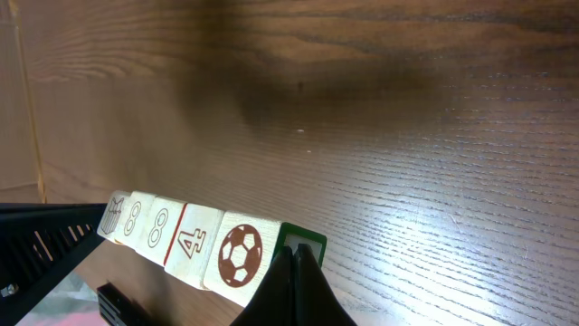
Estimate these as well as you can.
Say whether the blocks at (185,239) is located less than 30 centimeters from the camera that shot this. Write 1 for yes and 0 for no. 1
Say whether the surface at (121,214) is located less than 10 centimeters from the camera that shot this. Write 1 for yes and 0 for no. 0
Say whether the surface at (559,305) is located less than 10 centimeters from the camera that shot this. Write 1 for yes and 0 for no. 0
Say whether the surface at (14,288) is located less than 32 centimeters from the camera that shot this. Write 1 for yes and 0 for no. 1
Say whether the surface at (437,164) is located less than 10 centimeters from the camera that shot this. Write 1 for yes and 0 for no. 0
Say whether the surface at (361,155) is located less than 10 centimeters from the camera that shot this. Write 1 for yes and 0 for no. 0
